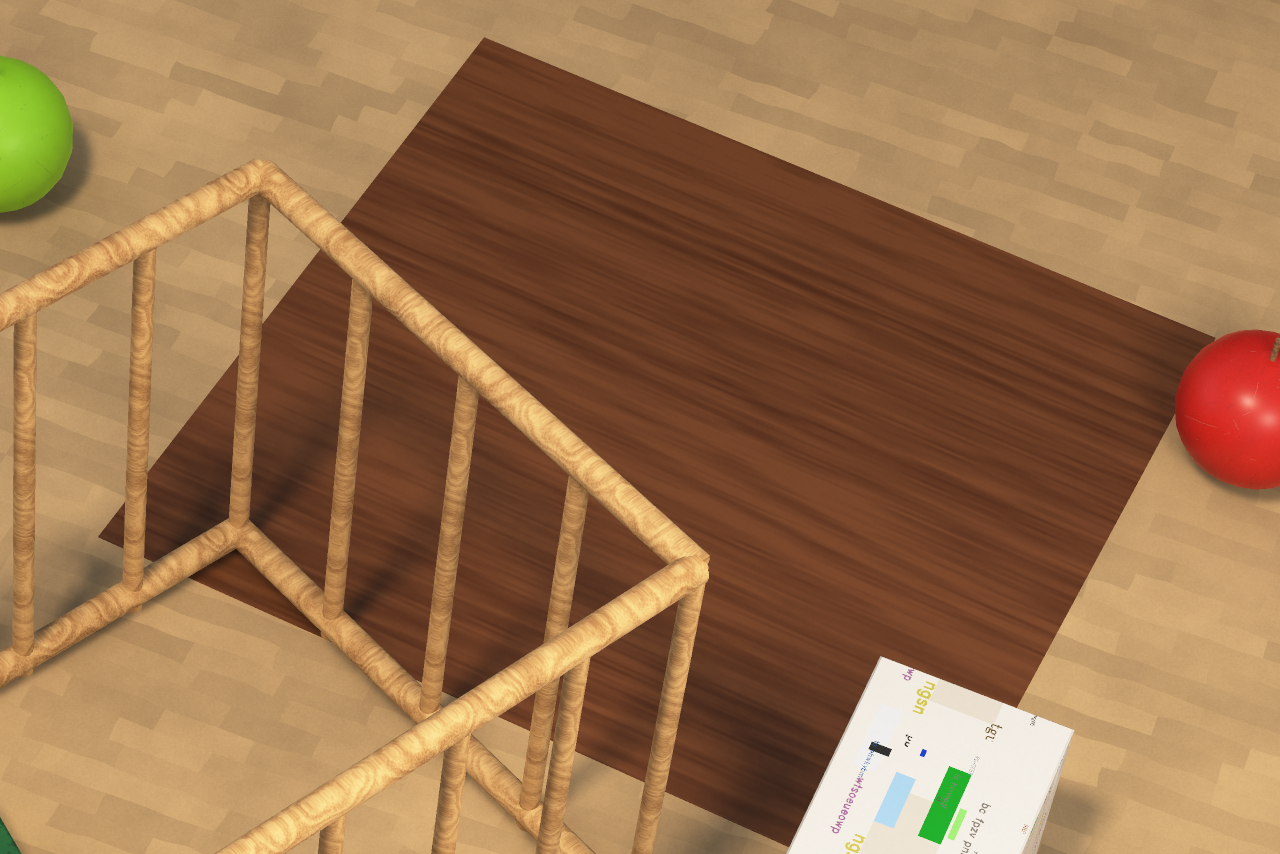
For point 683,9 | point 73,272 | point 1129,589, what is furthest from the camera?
point 683,9

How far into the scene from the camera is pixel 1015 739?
138.6cm

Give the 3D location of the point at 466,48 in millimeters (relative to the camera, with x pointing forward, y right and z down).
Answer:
(1682, -69, -152)

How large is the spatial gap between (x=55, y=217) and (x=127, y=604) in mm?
199

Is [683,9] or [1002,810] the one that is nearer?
[1002,810]

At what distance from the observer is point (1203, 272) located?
1.64 meters

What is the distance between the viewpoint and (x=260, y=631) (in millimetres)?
1471

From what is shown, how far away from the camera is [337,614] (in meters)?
1.46

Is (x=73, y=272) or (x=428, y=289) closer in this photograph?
(x=73, y=272)

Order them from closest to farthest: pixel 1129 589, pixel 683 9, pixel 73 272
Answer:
pixel 73 272, pixel 1129 589, pixel 683 9

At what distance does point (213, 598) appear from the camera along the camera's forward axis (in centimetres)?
147.9

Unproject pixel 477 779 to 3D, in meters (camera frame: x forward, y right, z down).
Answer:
(1.429, -0.055, 0.120)

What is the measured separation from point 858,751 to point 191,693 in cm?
23.9

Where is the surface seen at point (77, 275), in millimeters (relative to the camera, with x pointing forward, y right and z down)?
(1316, -176, -47)

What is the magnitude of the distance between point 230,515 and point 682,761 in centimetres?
18.3

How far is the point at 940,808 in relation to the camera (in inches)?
53.66

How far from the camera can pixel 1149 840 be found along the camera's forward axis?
145.4cm

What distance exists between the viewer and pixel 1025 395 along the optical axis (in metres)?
1.59

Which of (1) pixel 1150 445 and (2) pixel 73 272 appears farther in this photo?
(1) pixel 1150 445

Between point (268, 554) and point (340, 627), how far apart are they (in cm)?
4.1

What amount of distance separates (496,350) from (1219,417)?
0.27 metres

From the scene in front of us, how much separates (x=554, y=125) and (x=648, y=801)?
39.1 centimetres

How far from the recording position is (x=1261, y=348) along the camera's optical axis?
1.54 m
